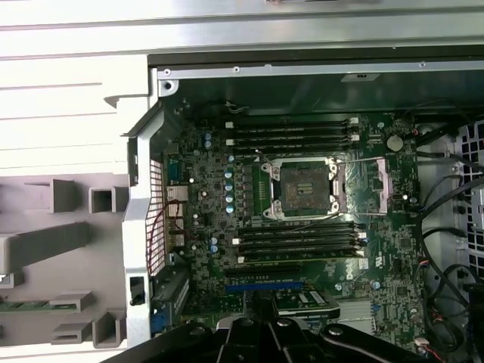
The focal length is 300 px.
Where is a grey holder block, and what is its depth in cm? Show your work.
Position in the image: (110, 328)
Edges: (109, 310), (109, 347)
Size in the image = 347 - 310 = 37 px
Actual size: about 4.2 cm
Distance = focal length * actual size / size in the image = 300 * 4.2 / 37 = 34.1 cm
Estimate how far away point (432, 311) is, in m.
0.36
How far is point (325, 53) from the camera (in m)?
0.22
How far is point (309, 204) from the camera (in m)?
0.36
